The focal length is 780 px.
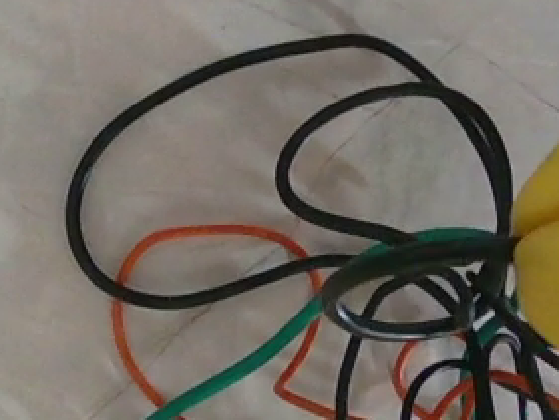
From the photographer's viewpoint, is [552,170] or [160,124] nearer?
[552,170]

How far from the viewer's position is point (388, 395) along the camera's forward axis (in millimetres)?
167

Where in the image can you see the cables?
(367, 357)

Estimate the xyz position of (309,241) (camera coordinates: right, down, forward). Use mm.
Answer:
(6, 6, 157)

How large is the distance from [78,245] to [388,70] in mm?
69

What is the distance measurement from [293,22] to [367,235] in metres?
0.045

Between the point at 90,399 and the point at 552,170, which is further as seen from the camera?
the point at 90,399

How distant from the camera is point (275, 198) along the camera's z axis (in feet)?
0.504

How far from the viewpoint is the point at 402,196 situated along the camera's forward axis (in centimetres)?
16.1

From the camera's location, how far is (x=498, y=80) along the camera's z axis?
163 mm

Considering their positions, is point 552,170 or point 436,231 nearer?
point 552,170

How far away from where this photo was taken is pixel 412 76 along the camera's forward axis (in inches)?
6.20

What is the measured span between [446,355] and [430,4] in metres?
0.074

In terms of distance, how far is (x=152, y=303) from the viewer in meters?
0.148

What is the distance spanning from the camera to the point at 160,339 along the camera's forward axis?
0.152m

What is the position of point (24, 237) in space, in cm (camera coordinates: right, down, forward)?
(-4.6, 0.5, 14.2)

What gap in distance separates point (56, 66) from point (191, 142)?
0.091 ft

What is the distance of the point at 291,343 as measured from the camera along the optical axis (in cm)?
15.9
